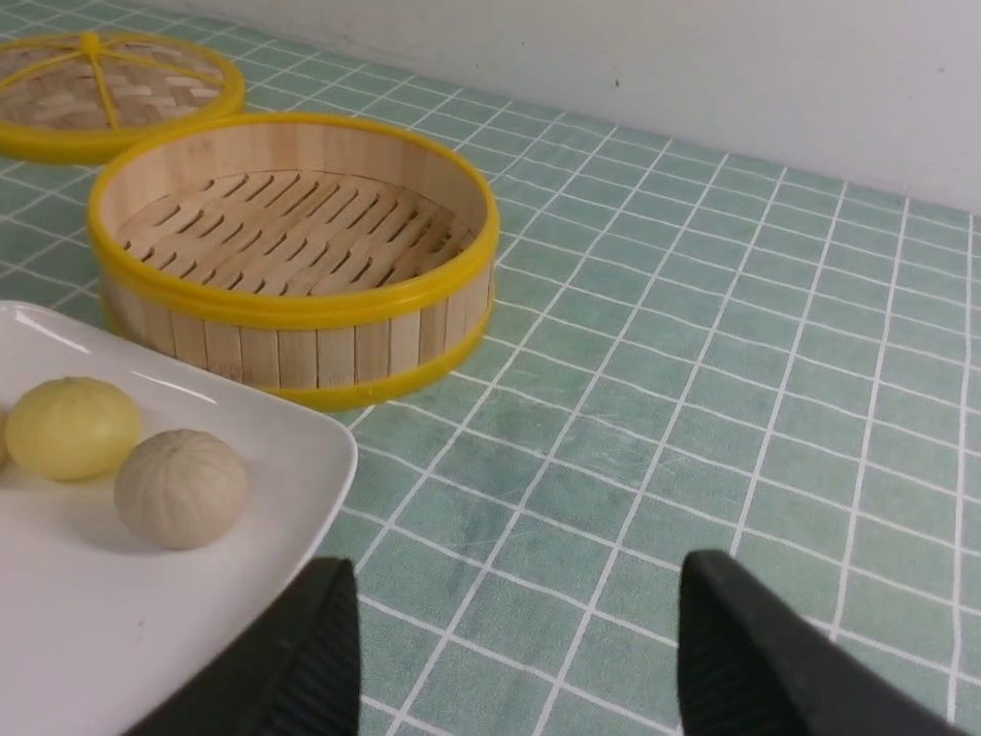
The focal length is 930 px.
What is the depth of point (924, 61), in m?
0.673
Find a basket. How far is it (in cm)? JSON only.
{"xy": [292, 228], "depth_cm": 56.7}
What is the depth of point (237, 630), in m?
0.357
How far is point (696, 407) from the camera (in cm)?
50.5
